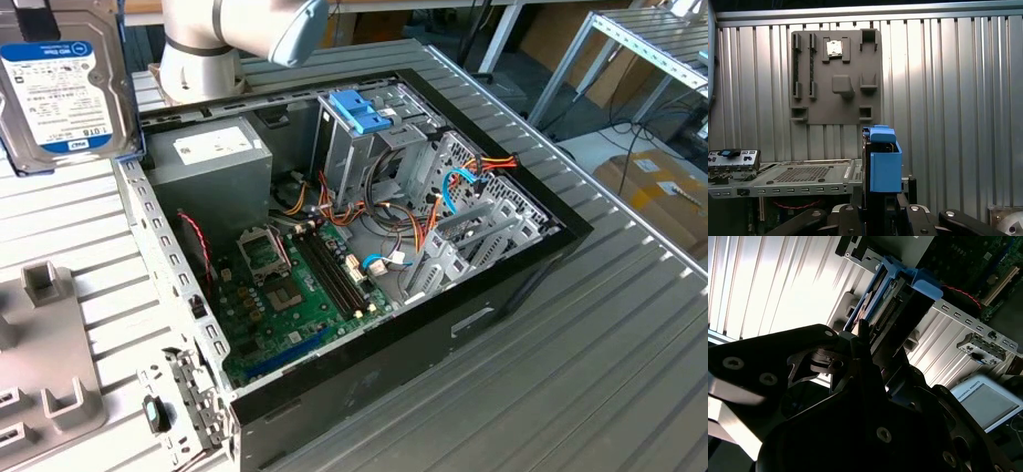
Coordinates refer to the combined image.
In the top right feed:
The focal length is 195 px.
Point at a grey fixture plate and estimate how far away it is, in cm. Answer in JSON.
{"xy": [836, 79], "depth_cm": 31.2}
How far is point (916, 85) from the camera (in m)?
0.459
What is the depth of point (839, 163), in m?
0.411
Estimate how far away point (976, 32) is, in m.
0.457
